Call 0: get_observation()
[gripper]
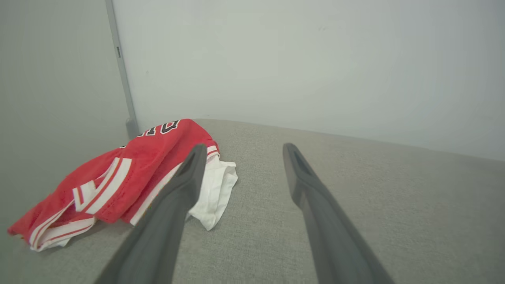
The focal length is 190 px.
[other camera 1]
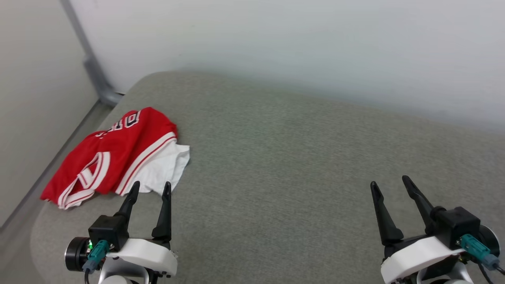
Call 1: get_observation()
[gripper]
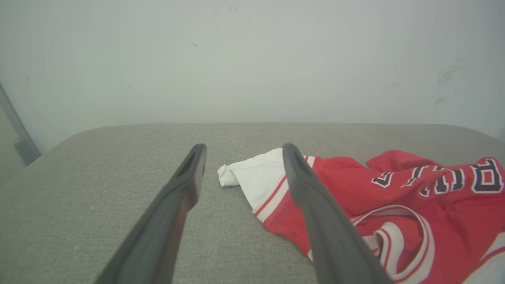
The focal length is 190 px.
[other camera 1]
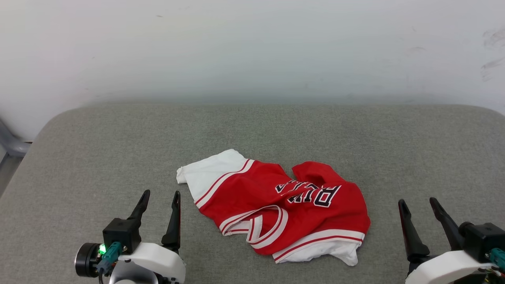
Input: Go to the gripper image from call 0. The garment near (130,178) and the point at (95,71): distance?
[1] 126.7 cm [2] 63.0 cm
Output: 2
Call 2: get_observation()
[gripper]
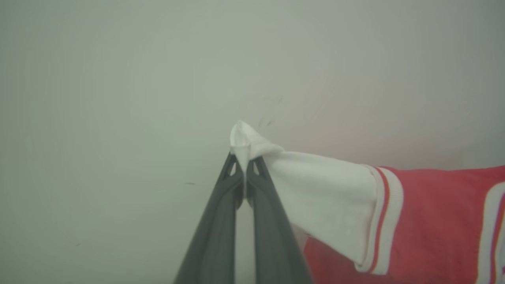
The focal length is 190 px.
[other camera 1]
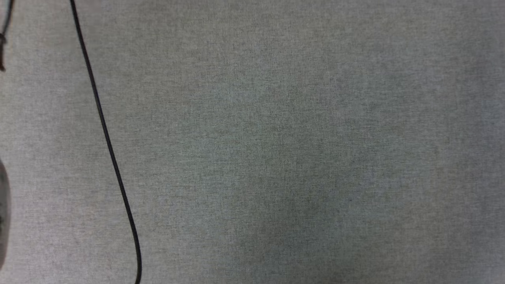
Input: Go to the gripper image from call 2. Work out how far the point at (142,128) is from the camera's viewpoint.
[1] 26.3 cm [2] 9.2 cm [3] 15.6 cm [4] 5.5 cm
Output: 1
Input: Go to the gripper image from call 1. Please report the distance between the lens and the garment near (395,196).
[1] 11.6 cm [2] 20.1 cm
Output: 2
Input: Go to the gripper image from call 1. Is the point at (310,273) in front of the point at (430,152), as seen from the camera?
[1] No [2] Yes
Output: 2
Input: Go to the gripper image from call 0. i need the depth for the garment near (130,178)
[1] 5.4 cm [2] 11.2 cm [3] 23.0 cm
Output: 3
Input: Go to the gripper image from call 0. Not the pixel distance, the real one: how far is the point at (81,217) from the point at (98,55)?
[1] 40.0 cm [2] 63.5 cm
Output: 2
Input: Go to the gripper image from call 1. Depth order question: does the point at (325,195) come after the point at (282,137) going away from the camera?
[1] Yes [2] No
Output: 2
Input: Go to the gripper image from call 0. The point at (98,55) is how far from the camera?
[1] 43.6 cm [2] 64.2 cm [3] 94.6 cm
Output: 2
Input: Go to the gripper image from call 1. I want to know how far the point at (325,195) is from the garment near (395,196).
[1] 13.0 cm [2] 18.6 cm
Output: 2
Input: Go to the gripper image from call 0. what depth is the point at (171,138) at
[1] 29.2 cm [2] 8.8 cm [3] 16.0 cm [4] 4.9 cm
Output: 1
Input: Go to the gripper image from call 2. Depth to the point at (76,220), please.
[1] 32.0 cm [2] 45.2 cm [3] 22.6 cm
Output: 1
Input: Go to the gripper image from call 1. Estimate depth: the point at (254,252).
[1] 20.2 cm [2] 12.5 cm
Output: 1
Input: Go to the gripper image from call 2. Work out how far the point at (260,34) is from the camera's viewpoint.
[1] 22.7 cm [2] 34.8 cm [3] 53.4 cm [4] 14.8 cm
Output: 1
